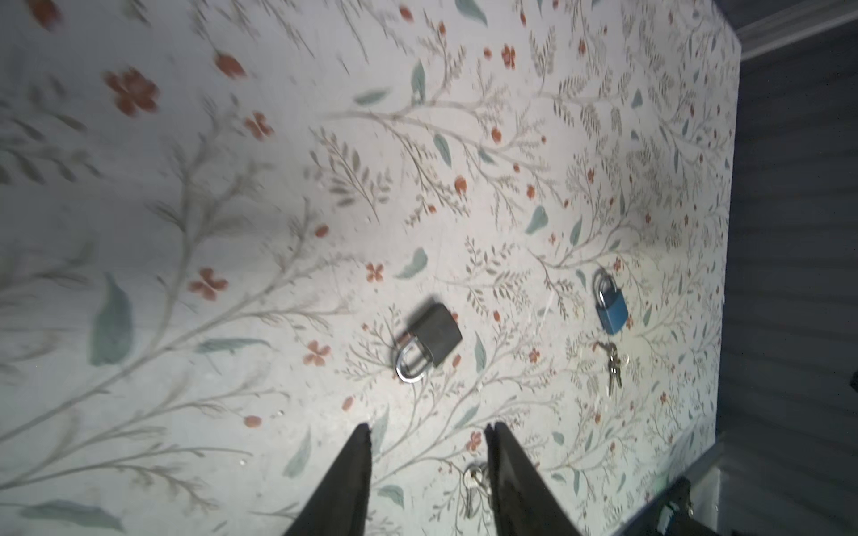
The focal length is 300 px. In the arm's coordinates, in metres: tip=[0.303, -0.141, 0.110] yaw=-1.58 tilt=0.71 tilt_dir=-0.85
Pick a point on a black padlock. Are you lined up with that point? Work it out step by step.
Black padlock: pixel (434, 338)
Spot straight below the gripper: (336, 359)
Gap right in the image ≈ 0.061 m
Gap up in the image ≈ 0.006 m
Image right, in the arm's axes = (cos(yaw), sin(yaw)) = (cos(-1.58), sin(-1.58)) = (-0.009, -1.000)
Image up, in the arm's axes = (-sin(yaw), cos(yaw)) = (1.000, -0.009)
Move = gap right * image right + gap up * image up = 0.061 * (-0.009, -1.000) + 0.006 * (1.000, -0.009) = (0.005, -0.061) m
Goal = tip + move = (0.303, -0.141) + (0.005, -0.061) = (0.308, -0.202) m
Distance to move = sqrt(0.005^2 + (-0.061)^2) = 0.061 m
Lined up (within 0.02 m)? 0.061 >= 0.02, so no
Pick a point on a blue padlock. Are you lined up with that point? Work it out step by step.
Blue padlock: pixel (611, 308)
Spot straight below the gripper: (336, 359)
Gap right in the image ≈ 0.286 m
Gap up in the image ≈ 0.007 m
Image right, in the arm's axes = (cos(yaw), sin(yaw)) = (cos(-1.58), sin(-1.58)) = (-0.009, -1.000)
Image up, in the arm's axes = (-sin(yaw), cos(yaw)) = (1.000, -0.009)
Move = gap right * image right + gap up * image up = 0.286 * (-0.009, -1.000) + 0.007 * (1.000, -0.009) = (0.004, -0.286) m
Goal = tip + move = (0.303, -0.141) + (0.004, -0.286) = (0.307, -0.427) m
Distance to move = sqrt(0.004^2 + (-0.286)^2) = 0.286 m
Lined up (within 0.02 m)? 0.286 >= 0.02, so no
